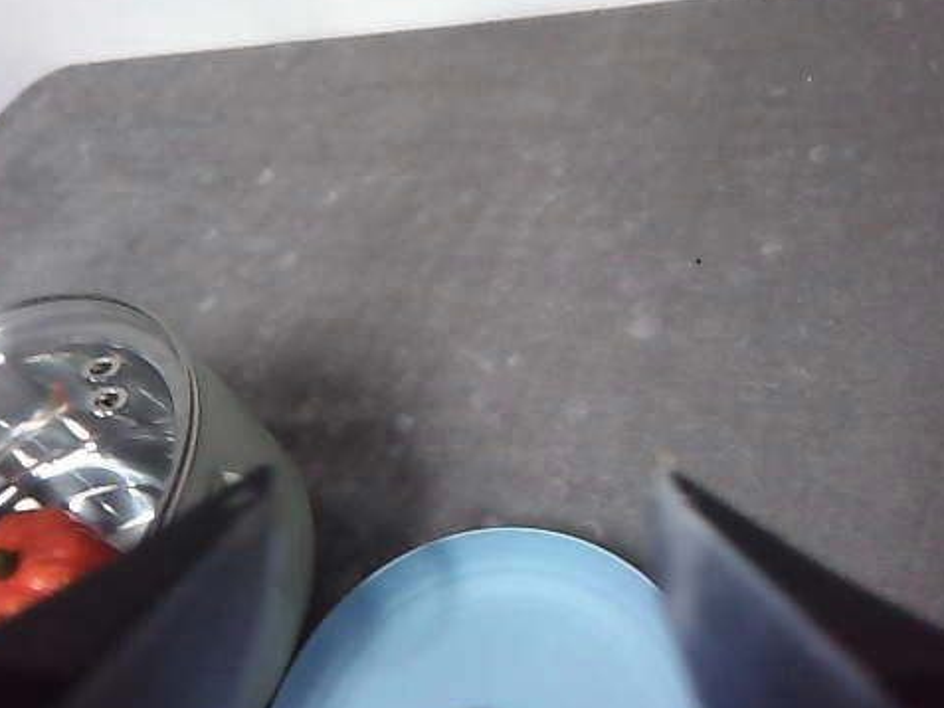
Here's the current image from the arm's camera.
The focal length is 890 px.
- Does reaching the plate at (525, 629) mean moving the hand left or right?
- Right.
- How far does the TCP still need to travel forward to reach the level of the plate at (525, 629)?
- 20.8 cm.
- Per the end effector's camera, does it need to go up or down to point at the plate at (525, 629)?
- Down.
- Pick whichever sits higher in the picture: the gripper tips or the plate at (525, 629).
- The gripper tips.
